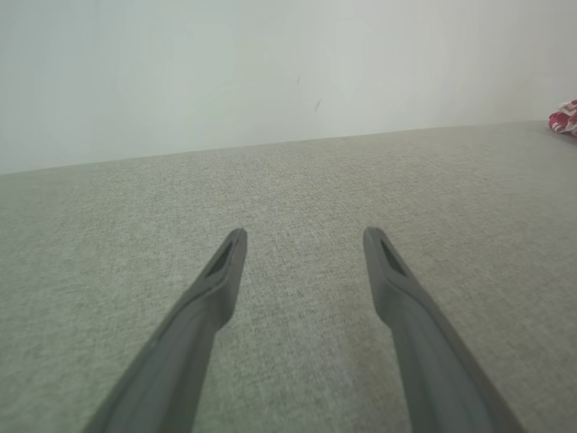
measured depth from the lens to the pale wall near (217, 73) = 39.8 centimeters.
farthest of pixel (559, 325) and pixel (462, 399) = Pixel (559, 325).
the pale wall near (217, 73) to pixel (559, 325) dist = 42.8 centimeters.
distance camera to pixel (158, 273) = 12.9 centimeters.
